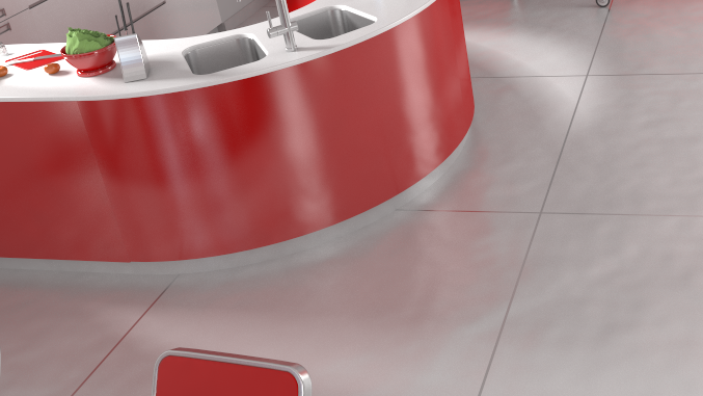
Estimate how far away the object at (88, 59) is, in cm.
389.3
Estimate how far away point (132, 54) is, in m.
3.714
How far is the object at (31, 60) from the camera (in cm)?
414.0
